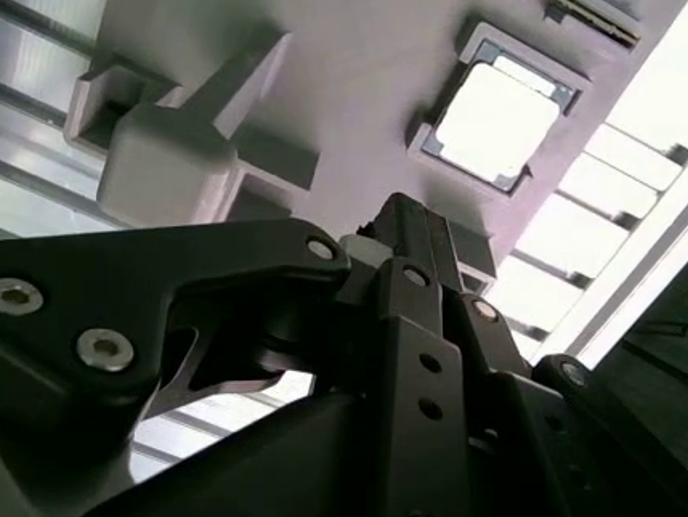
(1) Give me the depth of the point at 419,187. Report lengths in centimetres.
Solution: The camera is 30.8 cm from the point at 419,187.
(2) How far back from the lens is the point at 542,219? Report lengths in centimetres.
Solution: Its depth is about 31.9 cm.
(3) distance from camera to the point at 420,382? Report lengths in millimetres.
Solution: About 89 mm.
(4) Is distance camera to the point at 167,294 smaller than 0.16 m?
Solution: yes
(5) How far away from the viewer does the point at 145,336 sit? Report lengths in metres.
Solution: 0.080 m, roughly.
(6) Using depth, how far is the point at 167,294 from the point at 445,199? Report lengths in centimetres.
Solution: approx 23.6 cm
